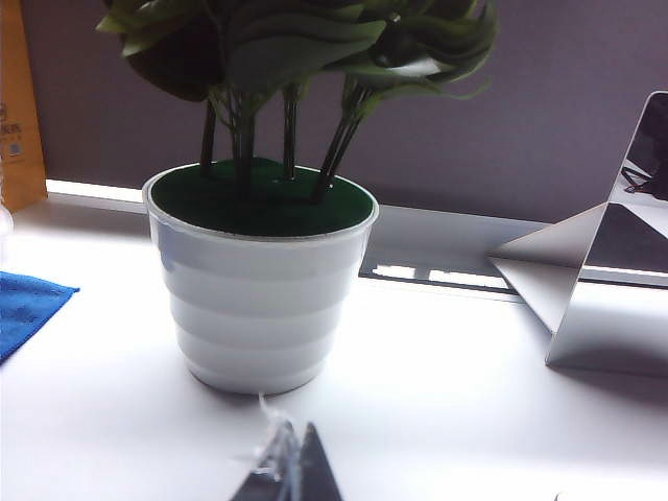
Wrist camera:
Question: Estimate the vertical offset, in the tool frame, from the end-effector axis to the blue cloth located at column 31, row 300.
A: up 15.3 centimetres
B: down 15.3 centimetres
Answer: B

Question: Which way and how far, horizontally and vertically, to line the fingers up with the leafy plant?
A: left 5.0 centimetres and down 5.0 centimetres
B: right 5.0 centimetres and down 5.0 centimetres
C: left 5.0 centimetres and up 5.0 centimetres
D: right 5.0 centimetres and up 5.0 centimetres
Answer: C

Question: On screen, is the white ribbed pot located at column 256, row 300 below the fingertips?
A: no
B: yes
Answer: A

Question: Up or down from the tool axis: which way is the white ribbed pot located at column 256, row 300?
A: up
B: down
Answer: B

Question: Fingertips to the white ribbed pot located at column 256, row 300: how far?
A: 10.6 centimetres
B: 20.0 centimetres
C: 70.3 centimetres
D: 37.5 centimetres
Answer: B

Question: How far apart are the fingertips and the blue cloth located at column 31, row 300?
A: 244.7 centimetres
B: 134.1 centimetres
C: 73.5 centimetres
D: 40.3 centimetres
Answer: D

